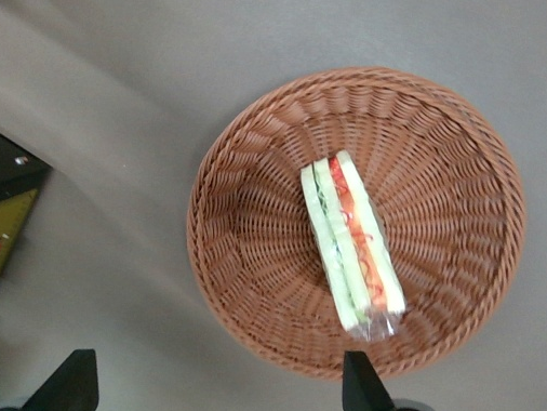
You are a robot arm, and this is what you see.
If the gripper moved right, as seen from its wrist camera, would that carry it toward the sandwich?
yes
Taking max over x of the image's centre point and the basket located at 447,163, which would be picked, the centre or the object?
the object
